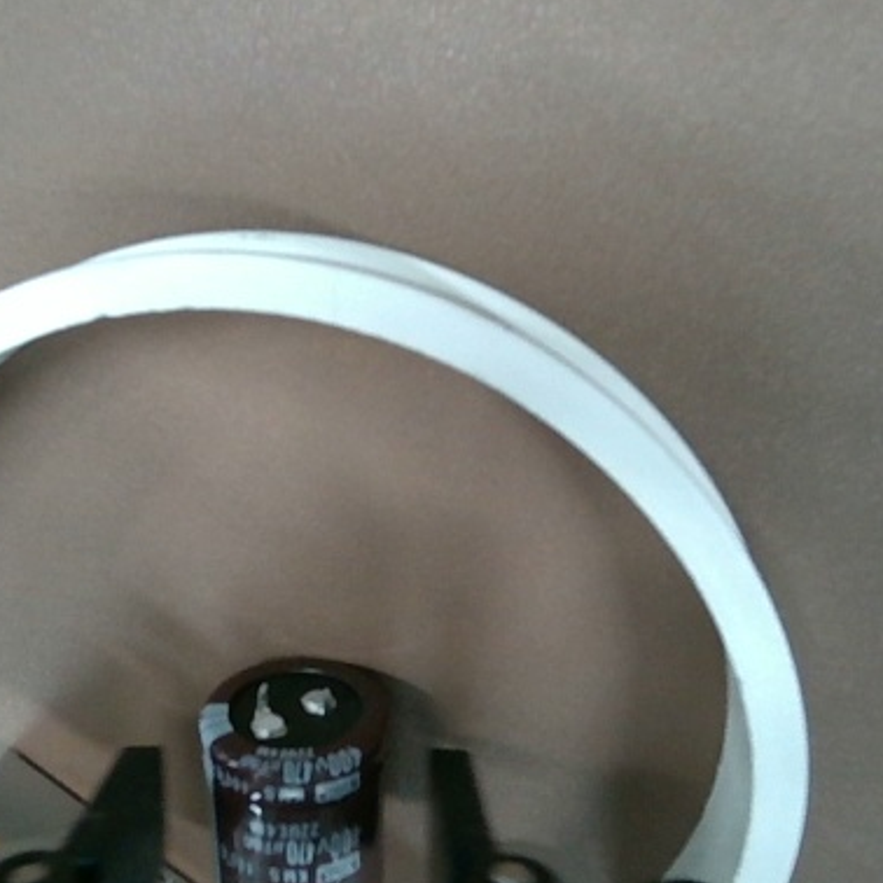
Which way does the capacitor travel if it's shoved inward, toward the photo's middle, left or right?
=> Right.
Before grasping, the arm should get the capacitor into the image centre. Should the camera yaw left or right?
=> Left.
